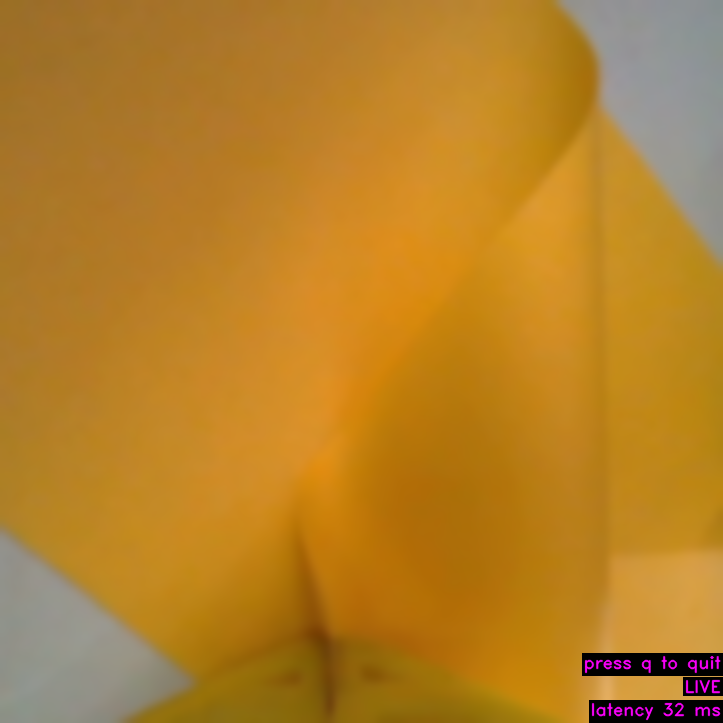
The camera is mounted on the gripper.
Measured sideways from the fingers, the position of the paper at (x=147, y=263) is 2.4 cm left.
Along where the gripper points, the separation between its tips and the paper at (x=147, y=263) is 1.7 cm.
